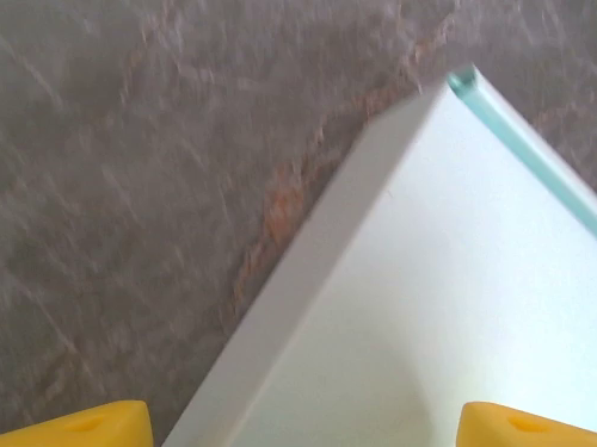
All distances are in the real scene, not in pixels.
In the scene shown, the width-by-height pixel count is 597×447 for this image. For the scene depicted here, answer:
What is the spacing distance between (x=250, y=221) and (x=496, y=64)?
105 mm

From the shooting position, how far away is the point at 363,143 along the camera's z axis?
135 mm

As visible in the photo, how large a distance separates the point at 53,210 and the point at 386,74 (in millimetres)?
102

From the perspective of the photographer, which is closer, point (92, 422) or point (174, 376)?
point (92, 422)

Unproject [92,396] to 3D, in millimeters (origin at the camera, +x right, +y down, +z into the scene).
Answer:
(-49, 41, 109)

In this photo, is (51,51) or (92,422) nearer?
(92,422)

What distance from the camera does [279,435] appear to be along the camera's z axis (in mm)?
87

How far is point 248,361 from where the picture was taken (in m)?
0.101

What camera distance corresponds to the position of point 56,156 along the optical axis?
0.110 m

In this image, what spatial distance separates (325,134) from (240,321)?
2.30 inches

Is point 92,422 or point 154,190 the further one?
point 154,190

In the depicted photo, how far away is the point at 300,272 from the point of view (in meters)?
0.109

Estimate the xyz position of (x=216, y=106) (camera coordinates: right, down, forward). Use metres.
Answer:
(-0.022, -0.031, 0.126)

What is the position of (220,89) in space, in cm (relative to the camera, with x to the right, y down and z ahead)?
(-2.1, -3.5, 12.6)

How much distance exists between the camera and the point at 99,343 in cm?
11.1

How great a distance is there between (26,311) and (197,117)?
6.2 cm

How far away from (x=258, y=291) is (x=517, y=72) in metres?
0.122

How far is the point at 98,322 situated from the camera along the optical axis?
111 millimetres

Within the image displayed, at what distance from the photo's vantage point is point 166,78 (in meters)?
0.121

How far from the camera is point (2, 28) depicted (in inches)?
4.23

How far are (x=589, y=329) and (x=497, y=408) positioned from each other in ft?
0.164
